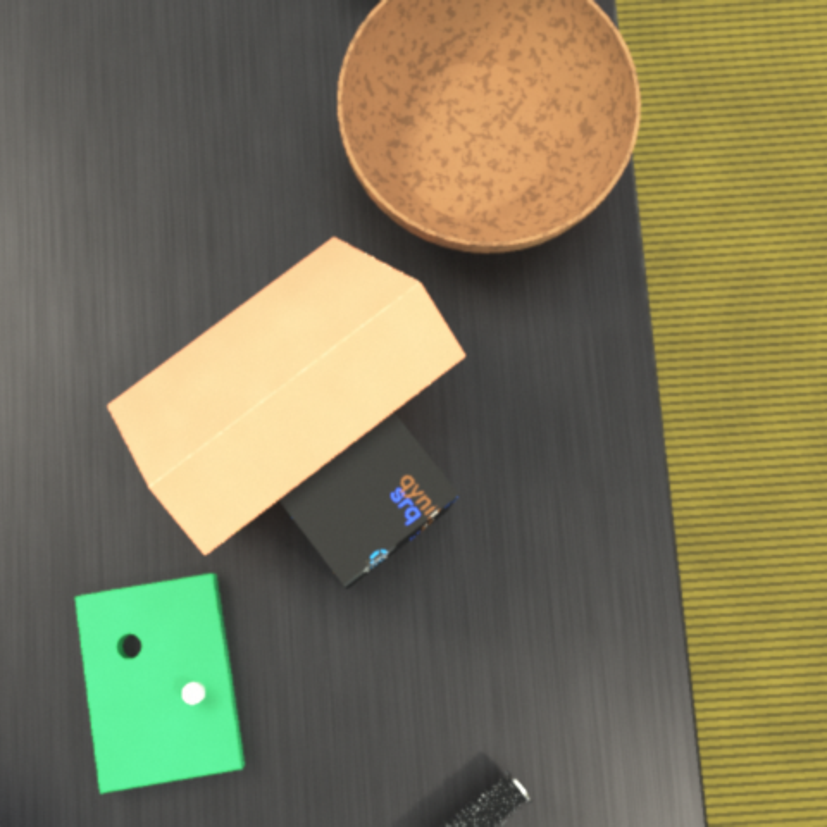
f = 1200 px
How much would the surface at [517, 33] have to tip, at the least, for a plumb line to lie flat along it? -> 42°
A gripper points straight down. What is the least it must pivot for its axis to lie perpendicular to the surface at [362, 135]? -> 55°
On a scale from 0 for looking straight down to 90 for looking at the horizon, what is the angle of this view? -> 10°
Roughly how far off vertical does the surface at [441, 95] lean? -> 90°
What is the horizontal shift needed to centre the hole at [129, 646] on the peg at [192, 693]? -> 0.033 m
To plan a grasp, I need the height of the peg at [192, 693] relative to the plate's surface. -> 0.009 m
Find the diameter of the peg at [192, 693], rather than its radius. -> 0.008 m
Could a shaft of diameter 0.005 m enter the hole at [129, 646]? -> yes
